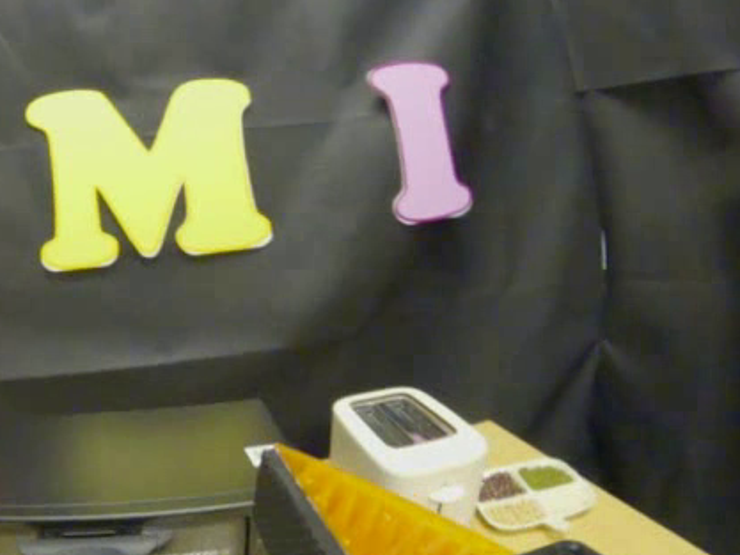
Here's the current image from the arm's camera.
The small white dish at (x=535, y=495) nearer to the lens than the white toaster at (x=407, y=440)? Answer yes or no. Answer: no
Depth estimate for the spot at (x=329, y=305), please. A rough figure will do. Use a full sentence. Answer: The spot at (x=329, y=305) sits 89 cm from the camera.
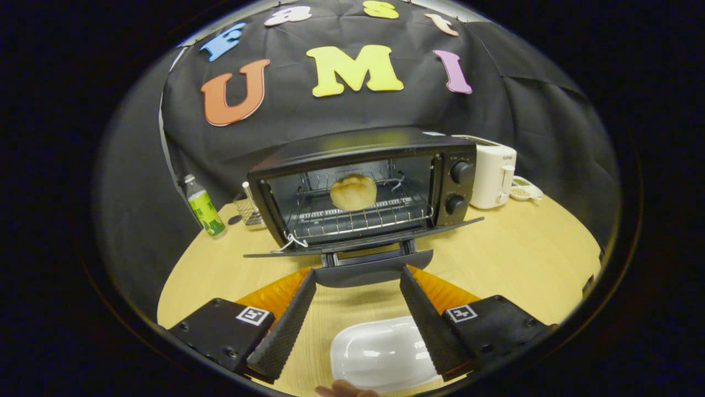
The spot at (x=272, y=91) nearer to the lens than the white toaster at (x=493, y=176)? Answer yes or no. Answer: no
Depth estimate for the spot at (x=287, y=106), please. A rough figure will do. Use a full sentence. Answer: The spot at (x=287, y=106) sits 50 cm from the camera.
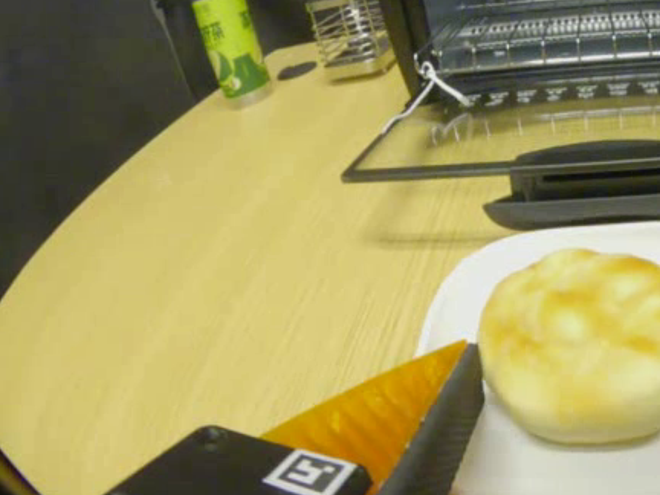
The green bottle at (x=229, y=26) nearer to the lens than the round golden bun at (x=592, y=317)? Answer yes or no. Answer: no
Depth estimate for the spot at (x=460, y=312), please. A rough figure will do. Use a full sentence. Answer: The spot at (x=460, y=312) sits 18 cm from the camera.
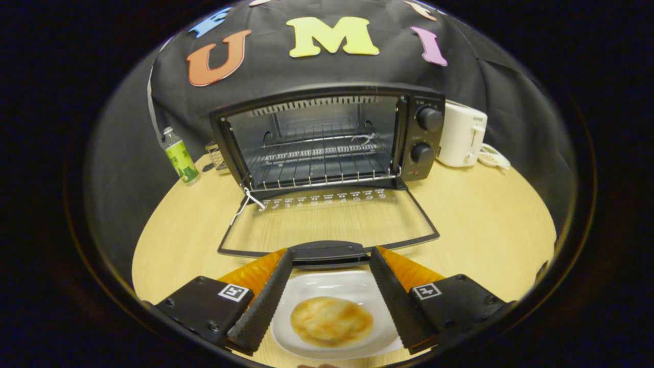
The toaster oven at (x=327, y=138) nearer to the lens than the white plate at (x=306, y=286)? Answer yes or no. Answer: no
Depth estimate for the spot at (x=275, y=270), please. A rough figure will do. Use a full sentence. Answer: The spot at (x=275, y=270) sits 10 cm from the camera.
